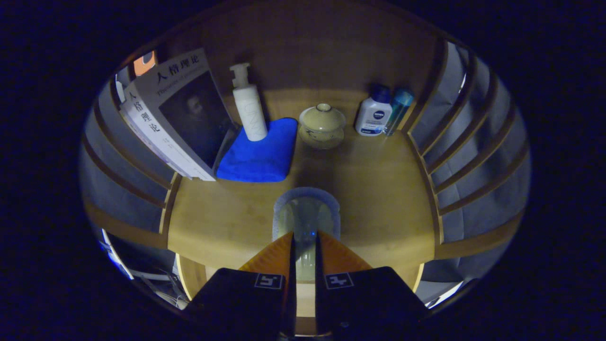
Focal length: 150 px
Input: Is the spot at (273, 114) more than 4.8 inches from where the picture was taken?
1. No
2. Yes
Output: 2
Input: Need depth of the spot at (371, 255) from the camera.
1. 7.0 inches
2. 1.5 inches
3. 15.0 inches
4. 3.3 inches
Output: 1
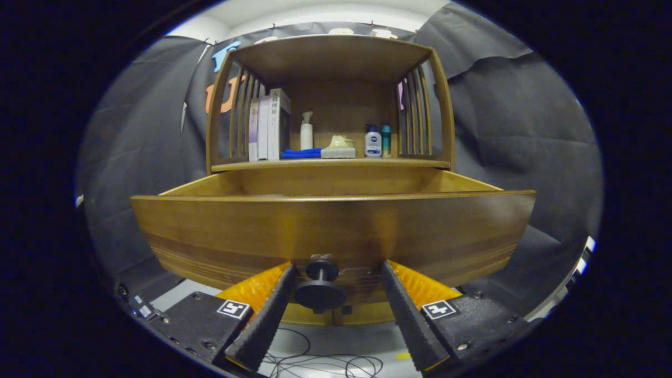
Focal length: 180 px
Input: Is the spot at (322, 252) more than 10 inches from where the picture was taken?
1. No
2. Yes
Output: 1
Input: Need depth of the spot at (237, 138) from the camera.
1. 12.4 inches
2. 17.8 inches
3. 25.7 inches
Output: 2
